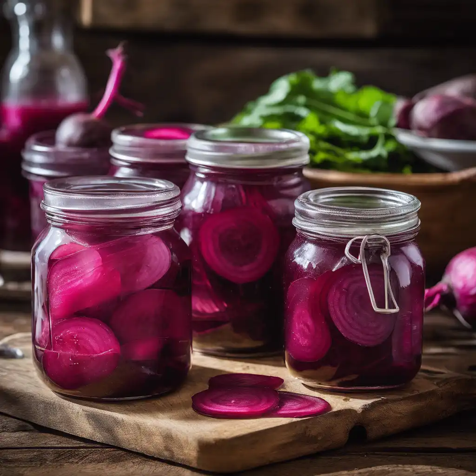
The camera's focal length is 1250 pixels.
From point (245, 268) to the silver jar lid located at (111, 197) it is 10.9 cm.
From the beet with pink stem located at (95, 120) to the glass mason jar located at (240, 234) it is 20.4 cm.
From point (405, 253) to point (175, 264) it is 13.8 cm.
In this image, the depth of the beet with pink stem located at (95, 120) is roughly 93.4 cm.
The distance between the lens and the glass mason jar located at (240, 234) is 78.4 cm.
